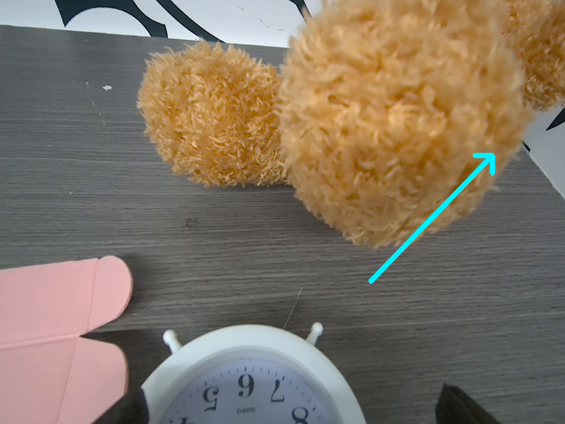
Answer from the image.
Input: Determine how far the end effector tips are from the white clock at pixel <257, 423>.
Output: 1.9 cm
